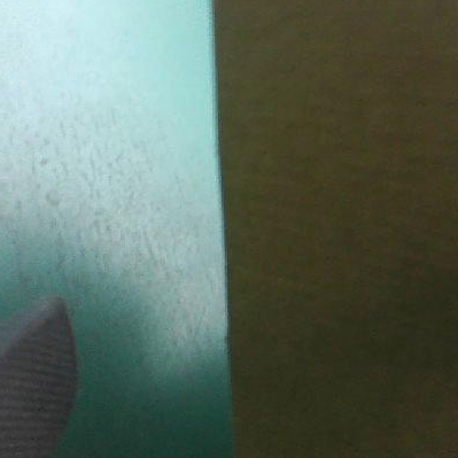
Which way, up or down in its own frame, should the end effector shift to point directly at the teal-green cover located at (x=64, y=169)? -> down
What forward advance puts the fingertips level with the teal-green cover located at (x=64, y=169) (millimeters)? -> 222 millimeters
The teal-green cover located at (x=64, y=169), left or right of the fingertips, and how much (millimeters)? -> 125 millimeters left
